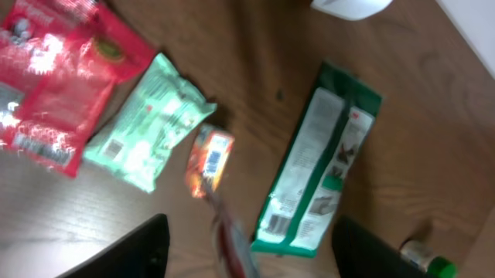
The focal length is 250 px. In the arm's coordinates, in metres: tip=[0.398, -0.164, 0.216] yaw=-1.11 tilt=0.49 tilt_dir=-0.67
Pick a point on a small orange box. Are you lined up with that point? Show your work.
Small orange box: pixel (212, 147)
Spot straight below the gripper: (168, 128)
Offset right in the picture: about 0.039 m
Offset up in the picture: about -0.018 m
Picture right, in the arm's axes = (cos(yaw), sin(yaw)) = (cos(-1.11), sin(-1.11)) = (0.445, -0.896)
Picture up, in the arm's axes = (-sin(yaw), cos(yaw)) = (0.896, 0.445)
Move = offset right * picture right + offset up * picture up = 0.039 * (0.445, -0.896) + (-0.018) * (0.896, 0.445) = (0.001, -0.043) m
Target = tip + move = (0.398, -0.164) + (0.001, -0.043) = (0.399, -0.207) m
Length of the move = sqrt(0.001^2 + (-0.043)^2) = 0.043 m
Lined up (within 0.02 m)? 0.043 >= 0.02, so no
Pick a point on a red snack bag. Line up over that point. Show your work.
Red snack bag: pixel (102, 54)
Spot straight below the gripper: (168, 128)
Offset right in the picture: about -0.053 m
Offset up in the picture: about 0.072 m
Picture right, in the arm's axes = (cos(yaw), sin(yaw)) = (cos(-1.11), sin(-1.11)) = (0.445, -0.896)
Picture up, in the arm's axes = (-sin(yaw), cos(yaw)) = (0.896, 0.445)
Move = offset right * picture right + offset up * picture up = -0.053 * (0.445, -0.896) + 0.072 * (0.896, 0.445) = (0.041, 0.080) m
Target = tip + move = (0.398, -0.164) + (0.041, 0.080) = (0.439, -0.084) m
Length of the move = sqrt(0.041^2 + 0.080^2) = 0.090 m
Lined up before the move (within 0.02 m)? 0.090 >= 0.02, so no
